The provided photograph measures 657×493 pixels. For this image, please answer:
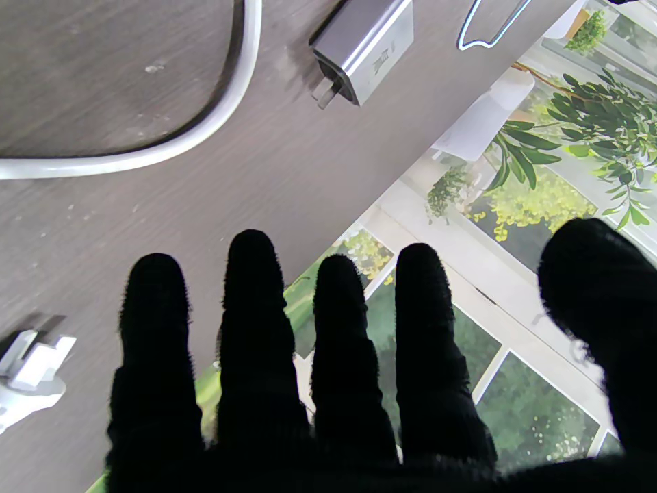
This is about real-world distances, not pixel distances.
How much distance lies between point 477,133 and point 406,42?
504 millimetres

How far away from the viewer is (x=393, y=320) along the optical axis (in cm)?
54.8

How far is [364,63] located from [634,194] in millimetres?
762

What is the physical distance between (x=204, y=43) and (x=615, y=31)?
1.104 metres

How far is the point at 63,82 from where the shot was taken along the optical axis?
115 mm

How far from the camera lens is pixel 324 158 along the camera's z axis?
0.320 metres

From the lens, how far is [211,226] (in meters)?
0.248

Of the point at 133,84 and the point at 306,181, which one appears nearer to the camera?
the point at 133,84

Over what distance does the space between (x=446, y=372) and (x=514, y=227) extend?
61.9cm

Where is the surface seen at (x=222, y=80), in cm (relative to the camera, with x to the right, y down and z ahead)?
(-4.8, -7.5, 16.7)

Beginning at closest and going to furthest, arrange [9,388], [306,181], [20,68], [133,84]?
[20,68] → [133,84] → [9,388] → [306,181]

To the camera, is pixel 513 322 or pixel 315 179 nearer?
pixel 315 179

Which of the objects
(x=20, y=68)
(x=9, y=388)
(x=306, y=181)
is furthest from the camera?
(x=306, y=181)

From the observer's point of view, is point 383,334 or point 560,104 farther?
point 560,104

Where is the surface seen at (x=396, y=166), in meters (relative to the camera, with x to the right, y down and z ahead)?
(0.099, -0.117, 0.546)

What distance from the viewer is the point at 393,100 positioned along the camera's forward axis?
0.357 metres

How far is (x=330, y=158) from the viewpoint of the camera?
331 mm

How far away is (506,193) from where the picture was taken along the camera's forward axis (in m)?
0.664

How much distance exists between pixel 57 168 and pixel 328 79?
160 millimetres

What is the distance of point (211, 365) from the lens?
1.594ft

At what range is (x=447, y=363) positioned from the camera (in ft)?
0.325

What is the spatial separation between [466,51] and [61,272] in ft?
1.499

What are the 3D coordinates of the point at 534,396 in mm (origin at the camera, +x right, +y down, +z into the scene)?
(302, 220, 553)
